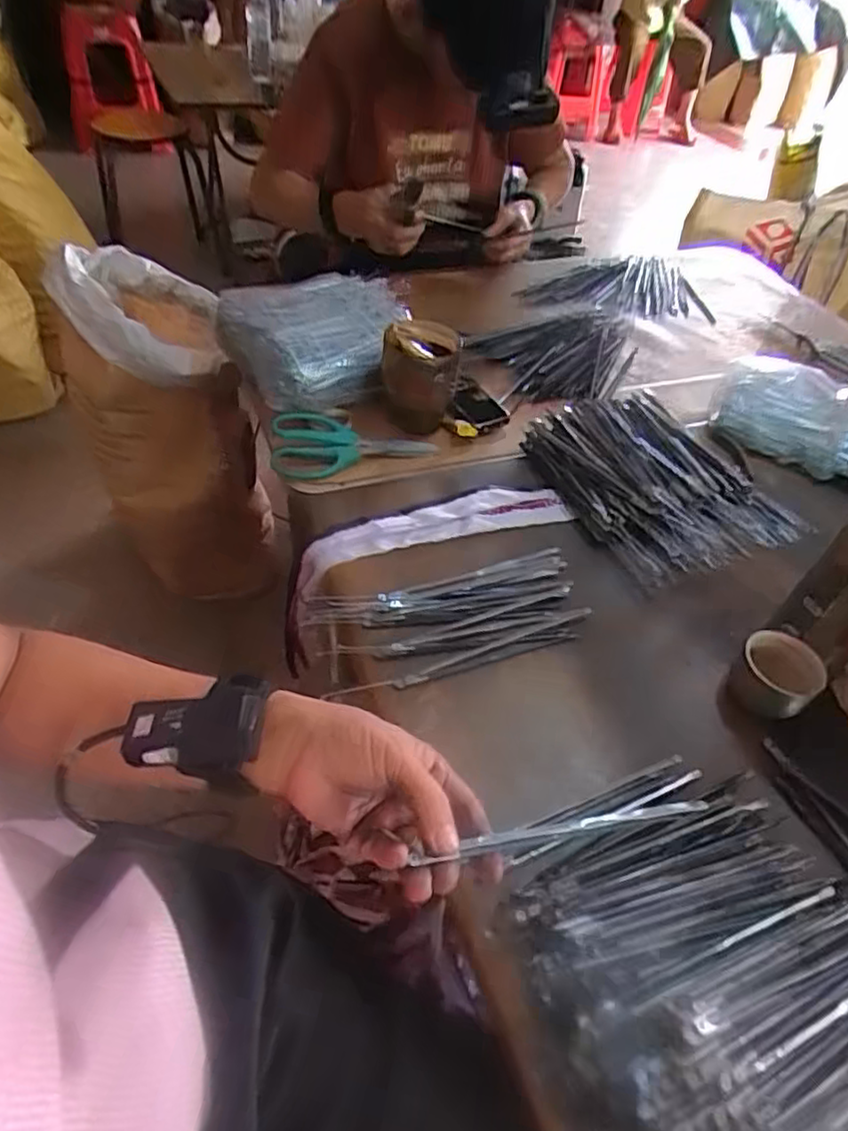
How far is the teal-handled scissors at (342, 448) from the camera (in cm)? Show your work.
Edge pixels: (271, 448), (436, 448)
Actual span across the line of sight ≈ 18.3 cm
Span in the image = 436 − 271 = 165 px
Focal length ≈ 650 px
Depth = focal length × actual span ÷ span in the image = 650 × 18.3 ÷ 165 = 72.1 cm
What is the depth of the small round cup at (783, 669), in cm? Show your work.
Edge pixels: (741, 648), (821, 693)
Actual span across the line of sight ≈ 7.5 cm
Span in the image = √((821 − 741)² + (693 − 648)²) = 92 px
Depth = focal length × actual span ÷ span in the image = 650 × 7.5 ÷ 92 = 53.0 cm
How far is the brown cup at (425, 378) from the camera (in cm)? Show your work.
Edge pixels: (419, 320), (419, 436)
Actual span across the line of sight ≈ 13.3 cm
Span in the image = 436 − 320 = 116 px
Depth = focal length × actual span ÷ span in the image = 650 × 13.3 ÷ 116 = 74.5 cm
